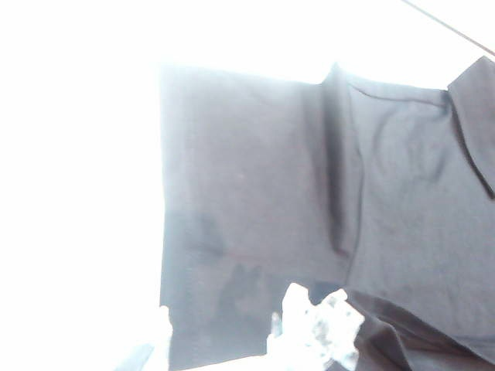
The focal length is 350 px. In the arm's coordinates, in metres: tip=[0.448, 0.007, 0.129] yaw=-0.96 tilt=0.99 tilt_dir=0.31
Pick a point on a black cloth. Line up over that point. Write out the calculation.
Black cloth: pixel (351, 182)
Where the gripper would land: (152, 332)
Gap right in the image: about 0.130 m
Gap up in the image: about 0.108 m
Image right, in the arm's axes = (cos(yaw), sin(yaw)) = (cos(-0.96), sin(-0.96)) = (0.574, -0.819)
Image up, in the arm's axes = (-sin(yaw), cos(yaw)) = (0.819, 0.574)
Move = gap right * image right + gap up * image up = 0.130 * (0.574, -0.819) + 0.108 * (0.819, 0.574) = (0.163, -0.044) m
Goal = tip + move = (0.448, 0.007) + (0.163, -0.044) = (0.611, -0.037) m
Length of the move = sqrt(0.163^2 + (-0.044)^2) = 0.169 m
Lined up already (within 0.02 m)? 0.169 >= 0.02, so no
